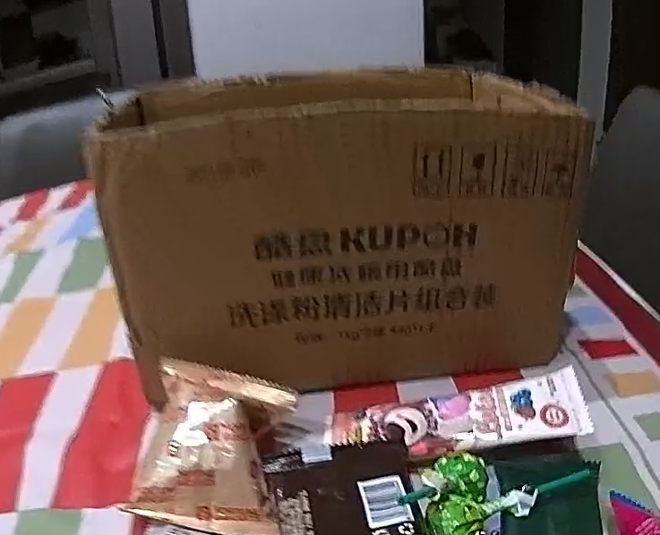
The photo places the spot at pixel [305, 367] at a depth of 10.9 inches.
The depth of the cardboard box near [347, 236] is 9.7 inches.
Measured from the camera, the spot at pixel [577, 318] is 14.0 inches away.
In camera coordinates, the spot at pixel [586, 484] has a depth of 8.5 inches.
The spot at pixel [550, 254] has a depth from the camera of 10.4 inches.
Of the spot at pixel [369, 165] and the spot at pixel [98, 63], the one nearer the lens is the spot at pixel [369, 165].
